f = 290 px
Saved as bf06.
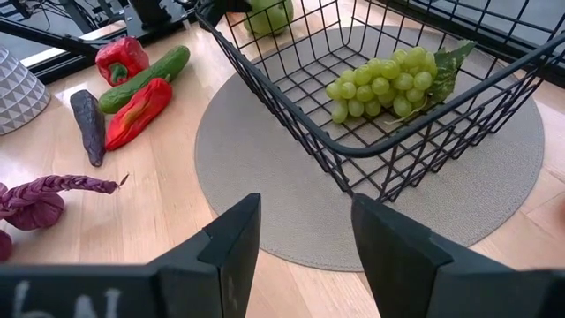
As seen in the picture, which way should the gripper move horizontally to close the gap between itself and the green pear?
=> left
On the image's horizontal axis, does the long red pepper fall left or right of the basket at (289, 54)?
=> left
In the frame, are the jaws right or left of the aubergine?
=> right
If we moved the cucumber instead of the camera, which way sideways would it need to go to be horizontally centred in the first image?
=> right
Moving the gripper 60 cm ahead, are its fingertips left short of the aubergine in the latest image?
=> no
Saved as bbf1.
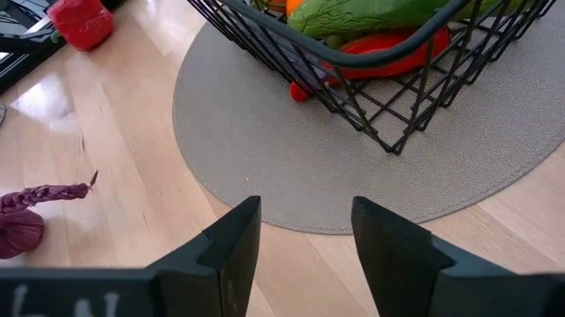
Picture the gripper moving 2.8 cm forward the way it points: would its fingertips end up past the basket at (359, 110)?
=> no
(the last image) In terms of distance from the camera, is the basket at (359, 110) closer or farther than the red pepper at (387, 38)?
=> closer
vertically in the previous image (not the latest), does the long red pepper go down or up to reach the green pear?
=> up
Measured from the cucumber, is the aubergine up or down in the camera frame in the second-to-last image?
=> down
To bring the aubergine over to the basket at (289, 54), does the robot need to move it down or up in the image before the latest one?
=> up
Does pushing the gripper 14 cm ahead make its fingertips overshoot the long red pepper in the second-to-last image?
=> no
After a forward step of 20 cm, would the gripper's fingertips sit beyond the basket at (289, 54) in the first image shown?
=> no
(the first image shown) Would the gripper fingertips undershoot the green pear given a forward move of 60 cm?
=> no
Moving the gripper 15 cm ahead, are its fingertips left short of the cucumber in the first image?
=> yes
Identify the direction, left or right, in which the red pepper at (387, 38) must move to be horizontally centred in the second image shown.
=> left
